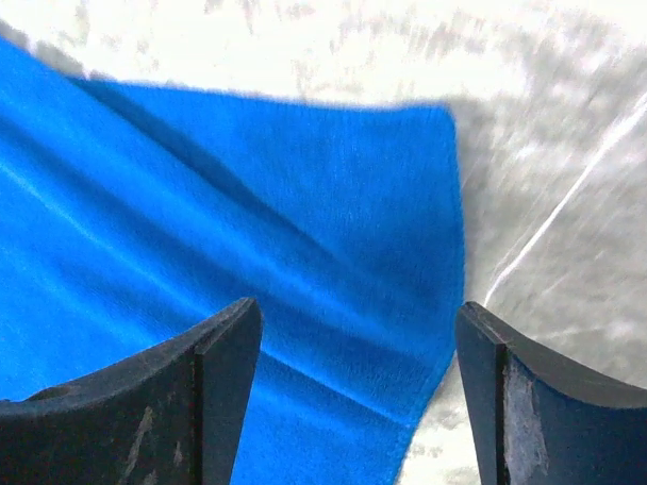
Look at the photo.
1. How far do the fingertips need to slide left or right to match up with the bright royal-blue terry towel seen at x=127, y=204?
Left: 110 millimetres
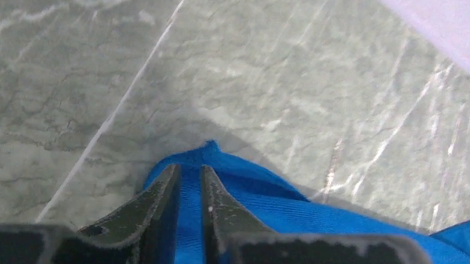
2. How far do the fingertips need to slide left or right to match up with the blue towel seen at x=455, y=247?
Right: 33 millimetres
